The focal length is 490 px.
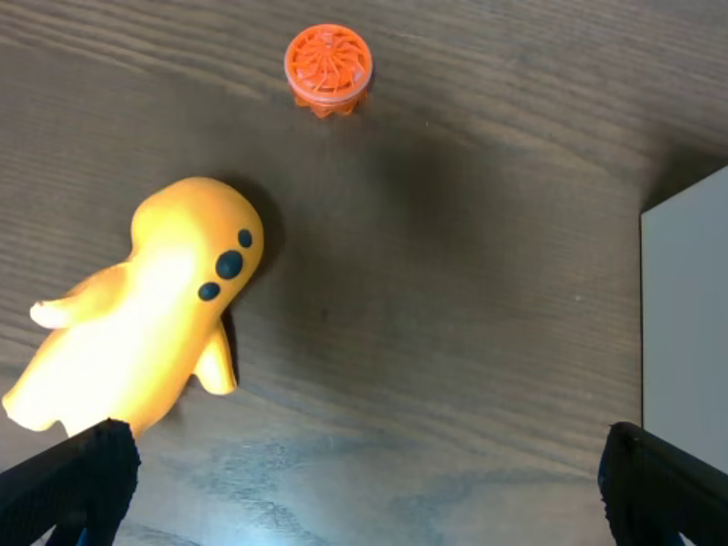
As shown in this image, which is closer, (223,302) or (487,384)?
(223,302)

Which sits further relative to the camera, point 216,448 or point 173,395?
point 216,448

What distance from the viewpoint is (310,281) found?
0.28 m

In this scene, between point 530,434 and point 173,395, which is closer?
point 173,395

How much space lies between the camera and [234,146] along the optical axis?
298 millimetres

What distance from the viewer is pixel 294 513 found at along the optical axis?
9.99 inches

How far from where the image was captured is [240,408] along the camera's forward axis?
10.38 inches

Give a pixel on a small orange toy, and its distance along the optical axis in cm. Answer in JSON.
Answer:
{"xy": [326, 67], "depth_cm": 28.6}

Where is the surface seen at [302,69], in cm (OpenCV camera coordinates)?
(-3.6, -11.9, 28.6)

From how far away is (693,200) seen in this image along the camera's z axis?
0.816 feet

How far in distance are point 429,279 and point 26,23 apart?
11.84 inches

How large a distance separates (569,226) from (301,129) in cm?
17.5

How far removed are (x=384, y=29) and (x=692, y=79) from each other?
8.30 inches

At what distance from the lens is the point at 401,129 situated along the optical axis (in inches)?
12.13

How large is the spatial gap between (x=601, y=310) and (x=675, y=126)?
0.14 meters

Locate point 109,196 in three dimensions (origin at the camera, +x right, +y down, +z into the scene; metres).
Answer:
(-0.148, -0.045, 0.286)

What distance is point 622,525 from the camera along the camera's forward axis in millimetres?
86

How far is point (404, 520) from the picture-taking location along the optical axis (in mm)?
256
